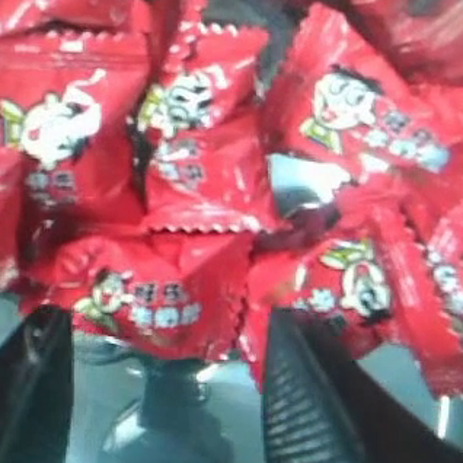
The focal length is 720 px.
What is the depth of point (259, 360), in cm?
12.4
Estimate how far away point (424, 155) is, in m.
0.110
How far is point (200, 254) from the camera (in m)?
0.119
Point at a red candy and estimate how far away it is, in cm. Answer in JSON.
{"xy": [150, 291], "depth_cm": 11.8}
